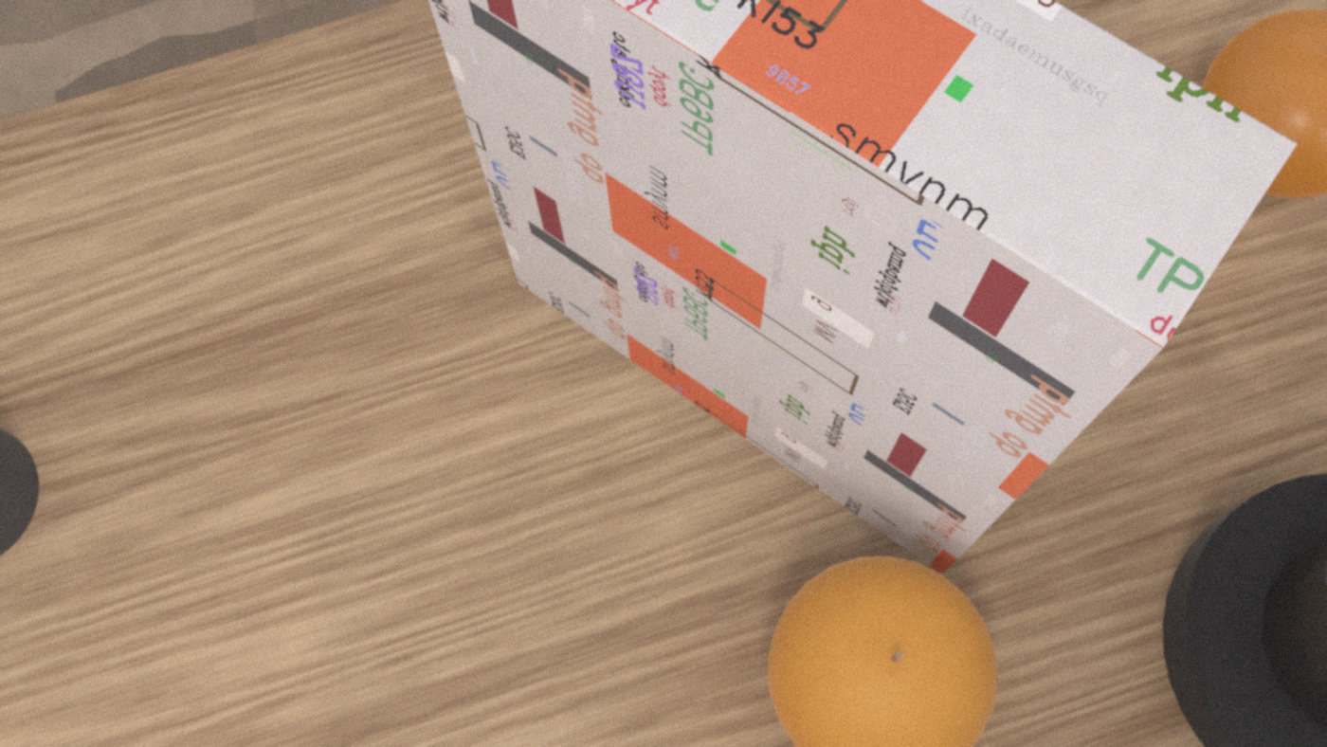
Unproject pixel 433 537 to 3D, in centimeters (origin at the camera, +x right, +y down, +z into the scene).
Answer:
(-9.0, 6.4, 57.2)

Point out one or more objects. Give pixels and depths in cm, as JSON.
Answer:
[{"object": "box", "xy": [861, 221], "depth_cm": 34.0}]

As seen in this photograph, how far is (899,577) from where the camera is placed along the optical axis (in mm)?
500

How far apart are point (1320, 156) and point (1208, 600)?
0.176 meters

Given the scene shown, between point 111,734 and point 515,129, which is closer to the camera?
point 515,129

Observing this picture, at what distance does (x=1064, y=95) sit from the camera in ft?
1.035

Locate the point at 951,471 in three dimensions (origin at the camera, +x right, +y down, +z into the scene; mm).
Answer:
(89, 30, 452)

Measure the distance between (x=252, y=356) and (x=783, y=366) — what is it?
241 mm

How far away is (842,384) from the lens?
0.448 m

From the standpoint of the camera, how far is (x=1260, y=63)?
559mm

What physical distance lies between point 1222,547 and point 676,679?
0.677 feet

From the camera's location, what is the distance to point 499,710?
0.552 meters

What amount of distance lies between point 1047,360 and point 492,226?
1.053 feet

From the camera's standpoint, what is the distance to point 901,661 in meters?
0.481

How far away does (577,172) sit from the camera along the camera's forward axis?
1.438 ft

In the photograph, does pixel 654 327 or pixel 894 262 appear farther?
pixel 654 327

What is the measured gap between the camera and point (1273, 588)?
521 millimetres

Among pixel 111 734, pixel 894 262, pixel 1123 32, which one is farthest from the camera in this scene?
pixel 1123 32
